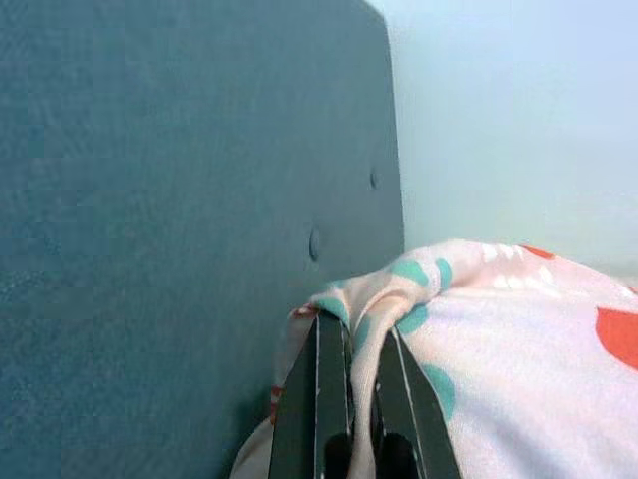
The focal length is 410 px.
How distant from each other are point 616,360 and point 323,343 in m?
0.090

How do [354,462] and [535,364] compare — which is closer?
[354,462]

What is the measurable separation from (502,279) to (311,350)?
70 millimetres

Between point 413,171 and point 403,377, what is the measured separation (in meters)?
0.762

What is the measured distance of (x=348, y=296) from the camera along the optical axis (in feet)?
0.333

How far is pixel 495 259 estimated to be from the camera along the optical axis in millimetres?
125

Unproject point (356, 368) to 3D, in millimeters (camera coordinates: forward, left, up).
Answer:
(83, -8, -26)

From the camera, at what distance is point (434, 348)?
0.103 meters

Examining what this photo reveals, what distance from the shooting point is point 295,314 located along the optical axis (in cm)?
11.0

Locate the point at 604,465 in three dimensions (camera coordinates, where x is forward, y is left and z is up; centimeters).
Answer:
(9.5, -6.6, -5.2)

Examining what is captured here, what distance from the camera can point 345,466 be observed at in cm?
7.2

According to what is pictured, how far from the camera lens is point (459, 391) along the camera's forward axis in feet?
0.318

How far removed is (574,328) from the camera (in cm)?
12.4

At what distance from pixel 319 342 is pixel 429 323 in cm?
3.4

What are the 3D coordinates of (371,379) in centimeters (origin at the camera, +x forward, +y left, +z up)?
(8.1, -1.0, -2.7)

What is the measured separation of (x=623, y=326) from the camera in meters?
0.126

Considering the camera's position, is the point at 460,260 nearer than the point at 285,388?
No

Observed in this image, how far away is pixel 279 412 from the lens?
75 mm

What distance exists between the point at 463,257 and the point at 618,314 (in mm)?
58

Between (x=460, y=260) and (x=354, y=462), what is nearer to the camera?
(x=354, y=462)
